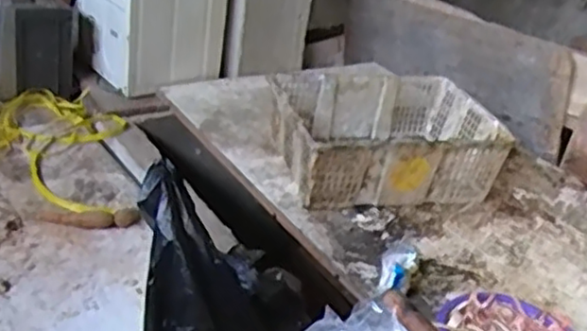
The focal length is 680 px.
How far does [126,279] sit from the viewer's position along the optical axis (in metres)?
1.172

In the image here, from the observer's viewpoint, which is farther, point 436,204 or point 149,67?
point 149,67

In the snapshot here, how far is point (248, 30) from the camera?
1906 mm

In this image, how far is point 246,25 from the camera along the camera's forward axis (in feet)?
6.200

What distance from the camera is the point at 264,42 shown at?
1955mm

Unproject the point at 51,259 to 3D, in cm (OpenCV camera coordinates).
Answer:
(-43.7, 16.9, 119.8)

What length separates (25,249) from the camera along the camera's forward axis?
1212mm

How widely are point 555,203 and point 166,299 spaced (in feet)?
3.287

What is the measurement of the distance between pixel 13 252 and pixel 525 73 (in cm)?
128.8

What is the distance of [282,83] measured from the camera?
1.589 meters

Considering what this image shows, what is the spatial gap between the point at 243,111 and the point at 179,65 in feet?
0.739

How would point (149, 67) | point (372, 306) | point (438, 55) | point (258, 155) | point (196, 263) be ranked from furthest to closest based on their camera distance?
point (438, 55), point (149, 67), point (258, 155), point (196, 263), point (372, 306)

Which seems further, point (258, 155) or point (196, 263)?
point (258, 155)

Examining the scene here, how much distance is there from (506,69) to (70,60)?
1.162 m

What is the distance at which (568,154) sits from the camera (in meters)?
1.719

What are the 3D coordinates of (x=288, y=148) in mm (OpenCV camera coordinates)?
(-12, -39, 1504)

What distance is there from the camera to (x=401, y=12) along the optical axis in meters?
2.017

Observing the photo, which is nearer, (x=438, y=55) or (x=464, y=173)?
(x=464, y=173)

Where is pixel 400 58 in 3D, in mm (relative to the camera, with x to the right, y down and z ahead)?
(319, -324, 2072)

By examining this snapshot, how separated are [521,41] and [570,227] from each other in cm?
50.1

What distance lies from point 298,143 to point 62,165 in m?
0.534

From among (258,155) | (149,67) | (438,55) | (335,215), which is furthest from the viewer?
(438,55)

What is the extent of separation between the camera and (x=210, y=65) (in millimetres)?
1862
